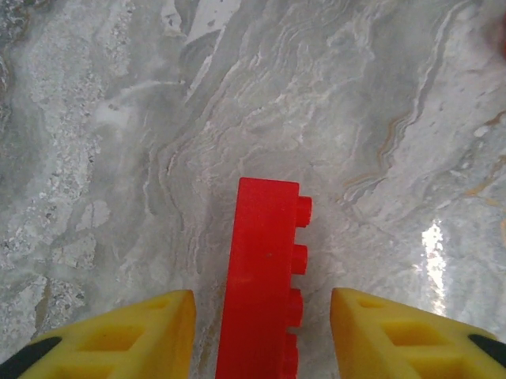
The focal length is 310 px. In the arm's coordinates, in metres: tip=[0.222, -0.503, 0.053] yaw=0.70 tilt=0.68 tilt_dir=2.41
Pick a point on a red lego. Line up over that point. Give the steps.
Red lego: at (262, 307)
Going straight down, the gripper lands at: (261, 306)
Offset right in the picture ~ 0.001 m
Offset up in the picture ~ 0.000 m
Picture right, in the arm's axes = (cos(yaw), sin(yaw)) = (cos(0.70), sin(0.70)) = (0.765, 0.644)
Picture up, in the arm's axes = (-sin(yaw), cos(yaw)) = (-0.644, 0.765)
Move = offset right * picture right + offset up * picture up = 0.001 * (0.765, 0.644) + 0.000 * (-0.644, 0.765) = (0.001, 0.001) m
New position = tip + move = (0.222, -0.503) + (0.001, 0.001) = (0.223, -0.502) m
Distance to move = sqrt(0.001**2 + 0.001**2) = 0.001 m
Lined up to begin with (within 0.02 m)? 0.001 < 0.02, so yes
